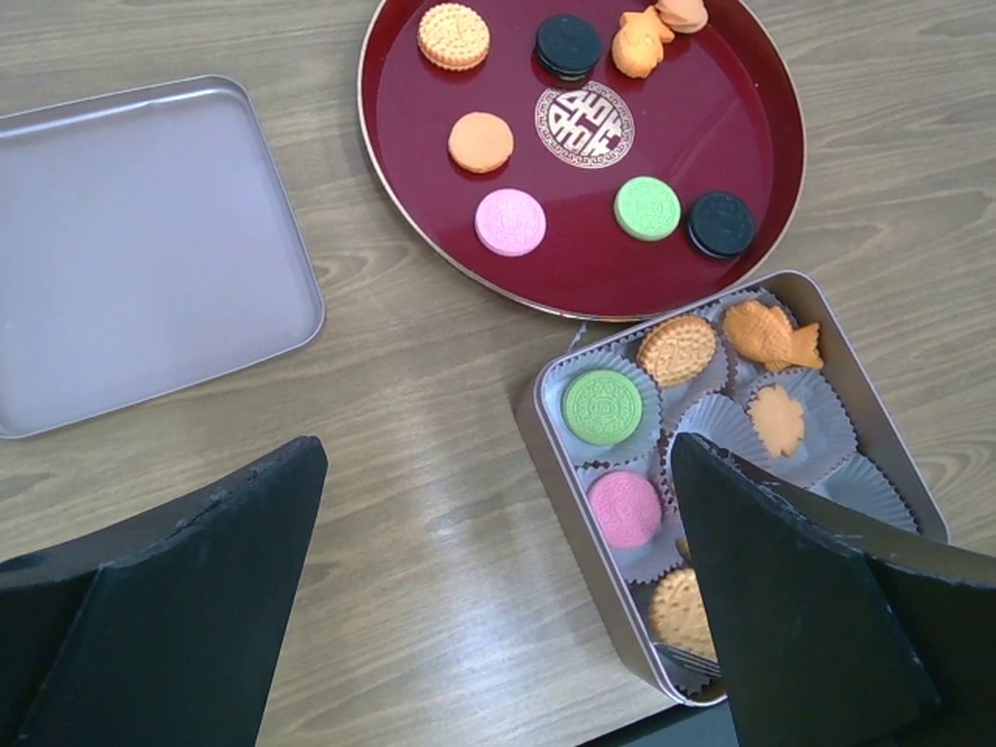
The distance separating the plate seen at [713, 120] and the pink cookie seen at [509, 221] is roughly 7.0 inches.
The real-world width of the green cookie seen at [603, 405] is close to 1.8 inches.
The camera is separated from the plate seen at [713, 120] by 16.9 inches.
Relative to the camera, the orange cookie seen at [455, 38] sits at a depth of 15.6 inches.
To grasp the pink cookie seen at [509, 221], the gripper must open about 1.7 inches.
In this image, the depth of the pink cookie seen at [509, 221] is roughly 14.9 inches.
